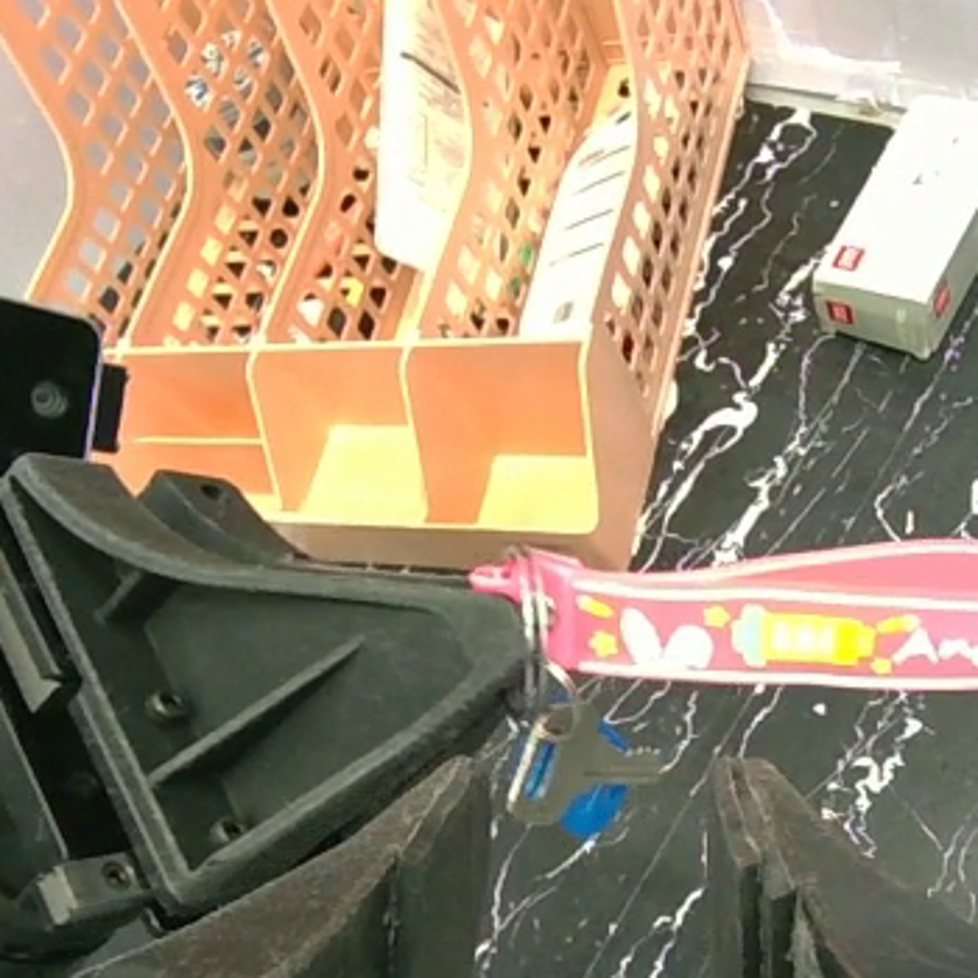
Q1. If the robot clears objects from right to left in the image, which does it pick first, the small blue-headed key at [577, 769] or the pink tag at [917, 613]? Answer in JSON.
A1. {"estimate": "the pink tag"}

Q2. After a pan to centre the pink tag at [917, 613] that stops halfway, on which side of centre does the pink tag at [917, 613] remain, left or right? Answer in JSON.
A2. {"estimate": "right"}

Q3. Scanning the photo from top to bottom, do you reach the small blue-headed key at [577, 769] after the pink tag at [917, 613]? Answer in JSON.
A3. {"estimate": "yes"}

